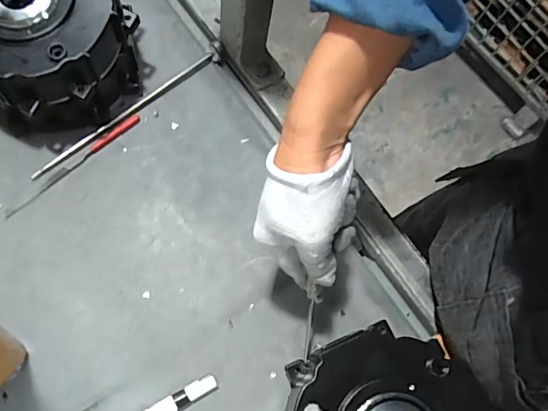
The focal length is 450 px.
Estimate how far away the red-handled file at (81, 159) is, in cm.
48.2
